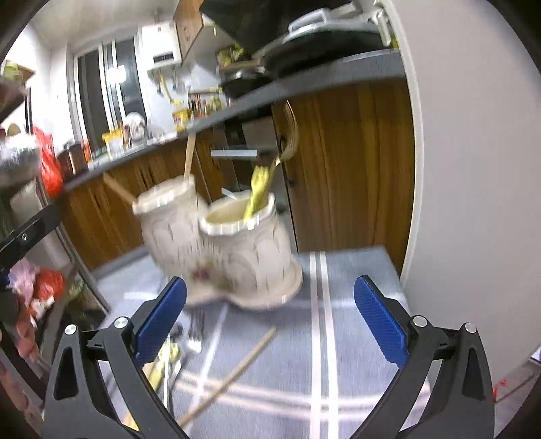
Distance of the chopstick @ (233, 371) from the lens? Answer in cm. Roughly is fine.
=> 17 centimeters
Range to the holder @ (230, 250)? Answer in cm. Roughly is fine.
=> 19 centimeters
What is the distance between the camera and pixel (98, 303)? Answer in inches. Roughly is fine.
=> 27 inches
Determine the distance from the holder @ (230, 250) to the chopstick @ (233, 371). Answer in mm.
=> 125 millimeters
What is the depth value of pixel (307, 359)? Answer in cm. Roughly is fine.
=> 16 centimeters
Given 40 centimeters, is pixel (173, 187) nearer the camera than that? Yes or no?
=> yes
